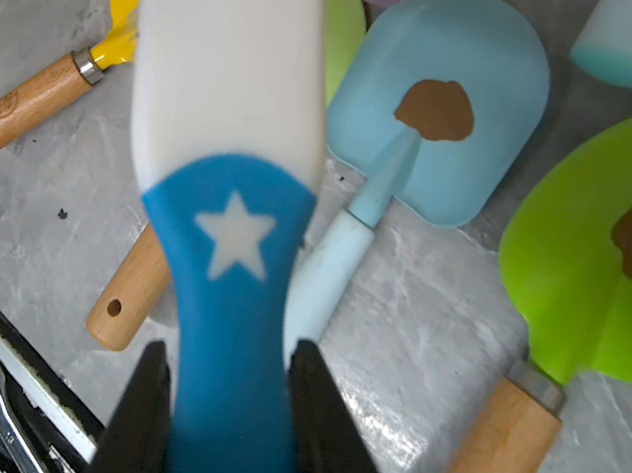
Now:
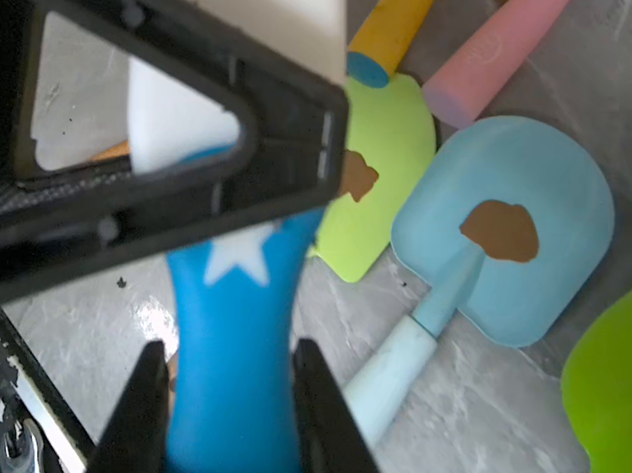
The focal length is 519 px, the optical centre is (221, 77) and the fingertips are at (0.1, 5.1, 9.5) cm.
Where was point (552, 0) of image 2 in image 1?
out of view
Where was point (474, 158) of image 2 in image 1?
[404, 38]
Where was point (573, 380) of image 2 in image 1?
[511, 252]
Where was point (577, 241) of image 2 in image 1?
[513, 111]
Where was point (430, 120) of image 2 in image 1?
[358, 3]
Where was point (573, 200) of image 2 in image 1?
[508, 68]
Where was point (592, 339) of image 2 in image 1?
[529, 209]
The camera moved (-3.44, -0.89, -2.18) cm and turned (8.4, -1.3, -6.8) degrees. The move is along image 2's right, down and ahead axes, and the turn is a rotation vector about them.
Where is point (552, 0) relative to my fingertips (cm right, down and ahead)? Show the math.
In image 1: out of view, so can't triangulate
Depth by eye ≈ 23.9 cm
Right of the camera ≈ 15.2 cm
Down from the camera ≈ -3.3 cm
From the fingertips = (right, down, depth) − fingertips = (15.2, -3.3, 23.9) − (0.1, 5.1, 9.5) = (15.1, -8.4, 14.4) cm
If I closed now, would that point be between the fingertips? no
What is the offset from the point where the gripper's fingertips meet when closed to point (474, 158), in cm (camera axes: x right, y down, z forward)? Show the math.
In image 1: (404, 38)
Lens distortion: small
Corrected for the turn = (404, 38) rotated by (-8.4, 1.3, 6.8) degrees = (417, 137)
Parallax in x = 417 − 474 = -57 px
Pixels from centre = 417 − 221 = 196 px
Depth = (focal length × move right − pixels from centre × move ahead) / parallax = (519 × (-3.44) − 196 × (-2.18)) / (-57) = (-1785.36 − (-427.28)) / (-57) = -1358.08 / (-57) = 23.8 cm
Right of the camera ≈ 11.6 cm
Down from the camera ≈ 3.5 cm
From the fingertips = (right, down, depth) − fingertips = (11.6, 3.5, 23.8) − (0.1, 5.1, 9.5) = (11.5, -1.6, 14.3) cm
If I closed now, would that point be between the fingertips? no
